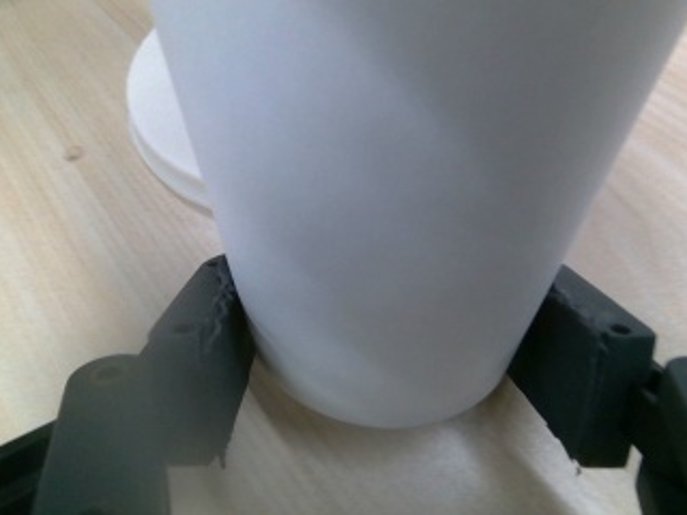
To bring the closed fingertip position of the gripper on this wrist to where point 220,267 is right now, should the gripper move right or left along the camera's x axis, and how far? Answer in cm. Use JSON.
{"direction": "left", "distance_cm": 3.0}

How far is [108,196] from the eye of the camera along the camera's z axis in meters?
0.139

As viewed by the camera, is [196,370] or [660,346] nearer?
[196,370]

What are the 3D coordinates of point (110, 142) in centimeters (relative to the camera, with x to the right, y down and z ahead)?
(-7.6, -3.7, 15.0)

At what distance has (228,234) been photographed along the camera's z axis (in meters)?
0.065

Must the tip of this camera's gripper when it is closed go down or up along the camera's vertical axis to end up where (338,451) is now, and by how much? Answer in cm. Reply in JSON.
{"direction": "down", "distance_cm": 3.6}

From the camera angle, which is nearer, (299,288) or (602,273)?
(299,288)

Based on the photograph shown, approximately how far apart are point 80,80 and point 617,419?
0.612ft

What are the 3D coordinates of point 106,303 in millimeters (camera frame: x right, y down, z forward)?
(-62, 12, 121)

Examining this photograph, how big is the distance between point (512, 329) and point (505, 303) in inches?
0.40

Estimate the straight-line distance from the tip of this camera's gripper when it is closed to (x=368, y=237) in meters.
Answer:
0.061

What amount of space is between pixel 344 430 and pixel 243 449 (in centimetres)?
2.3

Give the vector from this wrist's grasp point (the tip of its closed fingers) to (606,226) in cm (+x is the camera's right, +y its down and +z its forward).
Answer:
(6.7, -1.5, 2.0)

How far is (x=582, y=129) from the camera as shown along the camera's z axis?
0.045 meters

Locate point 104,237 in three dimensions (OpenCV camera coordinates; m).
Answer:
(-0.068, -0.006, 0.131)

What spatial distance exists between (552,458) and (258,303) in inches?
2.76

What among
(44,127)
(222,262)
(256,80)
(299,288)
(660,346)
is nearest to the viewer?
(256,80)

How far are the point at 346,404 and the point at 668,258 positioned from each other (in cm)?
10.3

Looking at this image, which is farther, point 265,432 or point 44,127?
point 44,127

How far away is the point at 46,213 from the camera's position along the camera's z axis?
13.5cm

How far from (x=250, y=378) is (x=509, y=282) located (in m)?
0.054

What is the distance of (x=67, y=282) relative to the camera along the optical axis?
0.124 metres

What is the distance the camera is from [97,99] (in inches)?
6.27

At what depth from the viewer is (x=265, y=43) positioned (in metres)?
0.039

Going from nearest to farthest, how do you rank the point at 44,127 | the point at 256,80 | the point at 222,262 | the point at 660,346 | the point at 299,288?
1. the point at 256,80
2. the point at 299,288
3. the point at 222,262
4. the point at 660,346
5. the point at 44,127

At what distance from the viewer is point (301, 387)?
0.272ft

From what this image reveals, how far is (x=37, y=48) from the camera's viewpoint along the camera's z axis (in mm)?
173
